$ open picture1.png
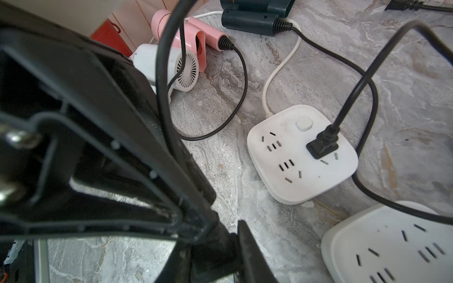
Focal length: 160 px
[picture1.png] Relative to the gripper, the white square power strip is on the right.
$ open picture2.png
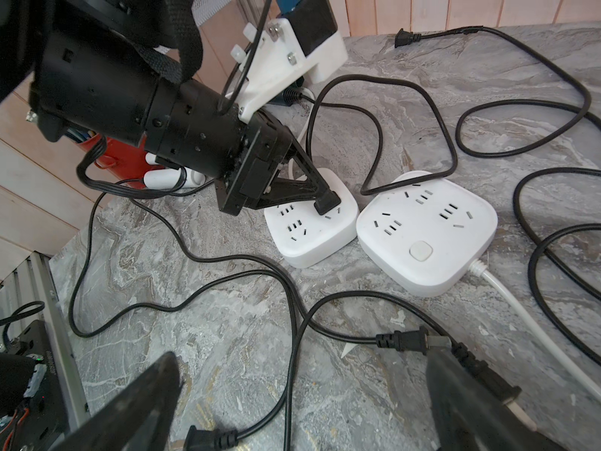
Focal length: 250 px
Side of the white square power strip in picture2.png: right.
